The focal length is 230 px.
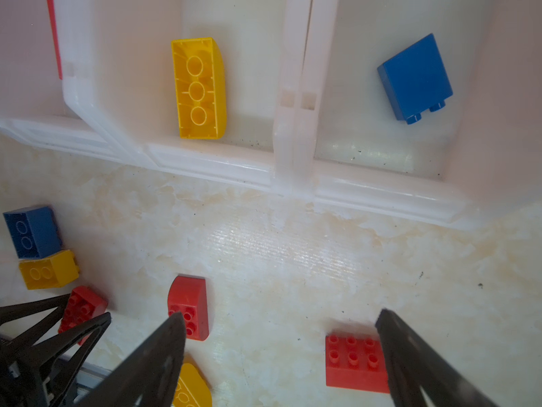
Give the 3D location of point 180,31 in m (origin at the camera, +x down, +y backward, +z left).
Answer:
(-0.127, -0.179, 0.071)

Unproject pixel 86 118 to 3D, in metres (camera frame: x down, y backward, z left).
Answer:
(-0.048, -0.140, 0.110)

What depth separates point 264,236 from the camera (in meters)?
0.21

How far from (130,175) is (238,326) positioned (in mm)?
180

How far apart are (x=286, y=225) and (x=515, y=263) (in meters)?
0.18

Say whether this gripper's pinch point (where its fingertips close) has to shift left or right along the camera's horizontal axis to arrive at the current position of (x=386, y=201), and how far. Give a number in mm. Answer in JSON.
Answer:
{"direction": "right", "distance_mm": 71}

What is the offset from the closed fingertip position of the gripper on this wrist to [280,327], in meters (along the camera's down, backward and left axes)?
(0.070, -0.138, -0.007)

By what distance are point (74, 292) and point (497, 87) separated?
40.1cm

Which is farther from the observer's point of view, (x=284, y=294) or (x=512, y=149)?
(x=284, y=294)

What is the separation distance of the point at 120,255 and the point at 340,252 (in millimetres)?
232

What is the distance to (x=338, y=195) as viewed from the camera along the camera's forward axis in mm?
151

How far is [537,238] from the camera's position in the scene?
0.16 meters

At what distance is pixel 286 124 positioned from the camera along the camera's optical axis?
4.22 inches

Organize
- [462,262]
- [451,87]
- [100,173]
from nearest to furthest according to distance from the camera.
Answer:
[451,87] → [462,262] → [100,173]

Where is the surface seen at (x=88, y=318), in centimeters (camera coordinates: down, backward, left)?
(11.8, -26.4, 20.0)

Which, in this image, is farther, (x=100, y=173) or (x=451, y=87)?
(x=100, y=173)

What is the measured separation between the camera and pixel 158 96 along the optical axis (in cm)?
16.8

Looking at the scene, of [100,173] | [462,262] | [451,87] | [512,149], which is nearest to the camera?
[512,149]

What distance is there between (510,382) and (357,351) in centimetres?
13.5

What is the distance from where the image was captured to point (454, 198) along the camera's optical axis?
0.430ft

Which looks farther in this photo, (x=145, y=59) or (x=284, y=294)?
(x=284, y=294)

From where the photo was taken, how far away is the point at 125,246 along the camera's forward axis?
0.25 metres

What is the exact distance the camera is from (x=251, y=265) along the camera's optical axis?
224 mm

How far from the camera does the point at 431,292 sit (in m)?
0.19

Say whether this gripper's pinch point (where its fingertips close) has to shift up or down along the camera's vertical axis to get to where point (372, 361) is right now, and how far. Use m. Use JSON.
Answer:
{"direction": "down", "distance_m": 0.078}

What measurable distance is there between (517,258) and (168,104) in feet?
0.97

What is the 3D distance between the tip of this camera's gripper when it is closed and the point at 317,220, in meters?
0.11
